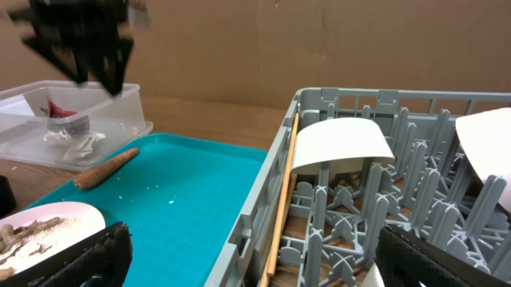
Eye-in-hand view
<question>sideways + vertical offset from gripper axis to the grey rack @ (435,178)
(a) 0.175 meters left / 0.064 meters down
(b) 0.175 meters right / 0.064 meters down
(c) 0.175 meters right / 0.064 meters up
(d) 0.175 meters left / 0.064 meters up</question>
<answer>(b) 0.175 meters right / 0.064 meters down</answer>
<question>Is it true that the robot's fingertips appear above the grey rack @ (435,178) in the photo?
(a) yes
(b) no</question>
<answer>(b) no</answer>
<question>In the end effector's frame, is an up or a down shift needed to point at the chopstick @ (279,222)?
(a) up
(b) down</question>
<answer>(b) down</answer>
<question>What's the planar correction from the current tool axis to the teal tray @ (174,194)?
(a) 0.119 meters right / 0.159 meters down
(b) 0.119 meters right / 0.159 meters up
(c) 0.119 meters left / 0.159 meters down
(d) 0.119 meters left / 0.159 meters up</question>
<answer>(c) 0.119 meters left / 0.159 meters down</answer>
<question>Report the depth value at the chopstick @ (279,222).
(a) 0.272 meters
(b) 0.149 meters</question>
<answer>(a) 0.272 meters</answer>
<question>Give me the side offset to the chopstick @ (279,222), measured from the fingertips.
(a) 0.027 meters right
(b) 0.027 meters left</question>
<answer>(a) 0.027 meters right</answer>
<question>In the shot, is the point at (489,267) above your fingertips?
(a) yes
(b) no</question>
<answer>(b) no</answer>
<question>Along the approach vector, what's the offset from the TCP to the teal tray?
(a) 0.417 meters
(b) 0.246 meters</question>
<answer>(b) 0.246 meters</answer>
